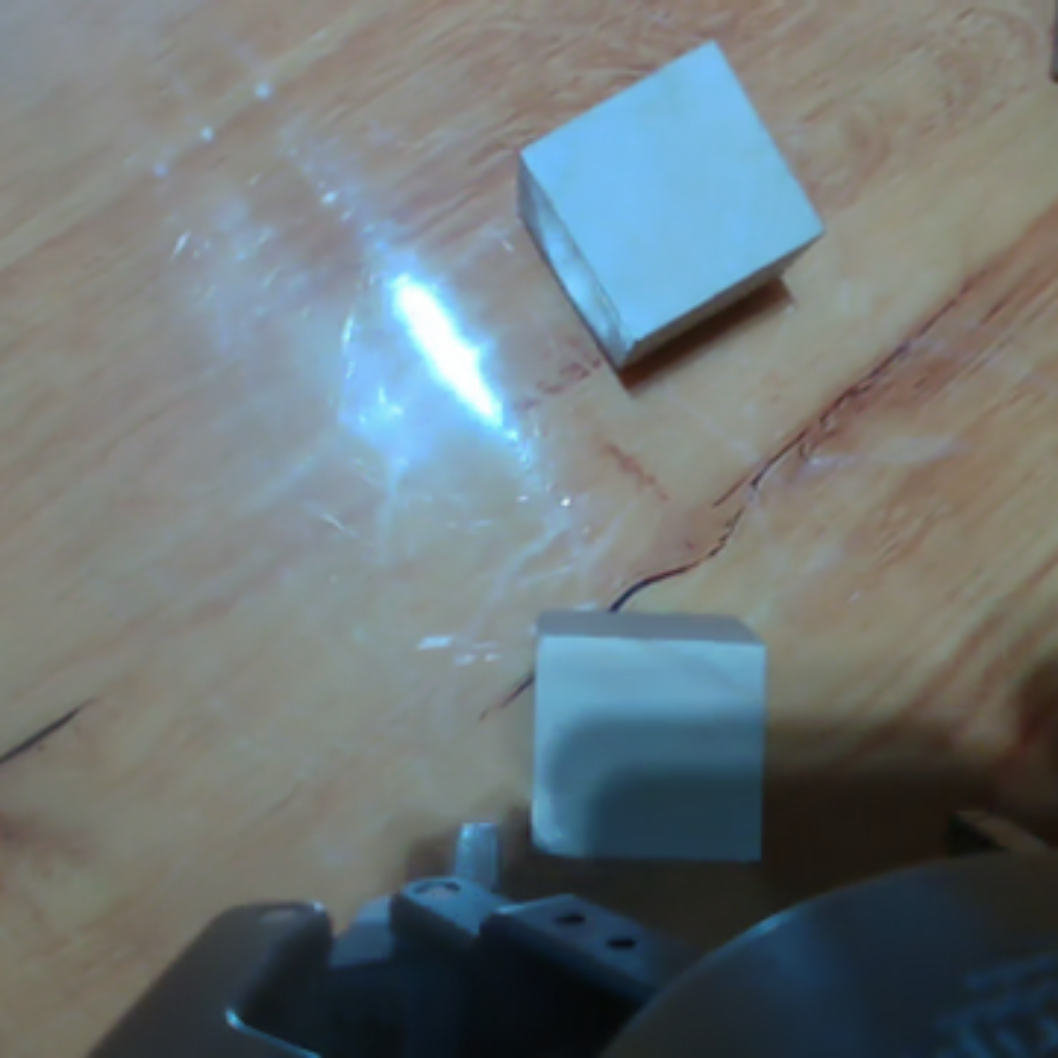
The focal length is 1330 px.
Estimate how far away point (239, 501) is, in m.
0.337
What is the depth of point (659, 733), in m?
0.287
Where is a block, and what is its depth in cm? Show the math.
Pixel: (665, 207)
Edges: (602, 103), (721, 305)
Size in pixels = √((721 - 602)² + (305 - 103)²) = 234 px
True size ≈ 5.1 cm
Distance = focal length · true size / size in pixels = 1330 · 5.1 / 234 = 29.0 cm
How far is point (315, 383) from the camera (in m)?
0.337
